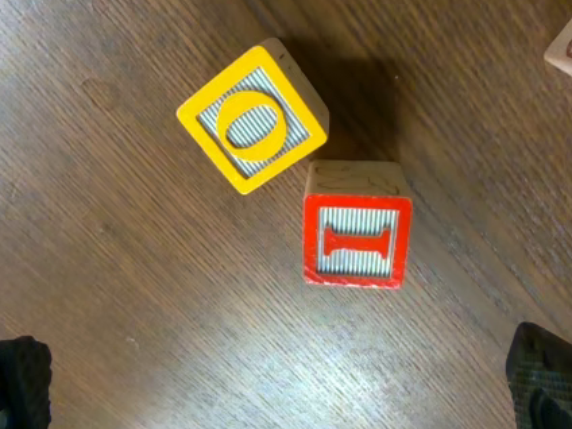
How far would I have to move to get from point (95, 16) to point (529, 275) in a straight line?
A. 0.17m B. 0.28m C. 0.11m D. 0.07m
=> A.
More than 0.3m between the camera and point (145, 275)?
A. Yes B. No
=> B.
What's the distance from my viewpoint to point (95, 16)?
A. 0.14m B. 0.07m C. 0.20m D. 0.10m
=> A.
Given 0.08m, is point (286, 259) nearer the camera than that?
A. No B. Yes
=> A.
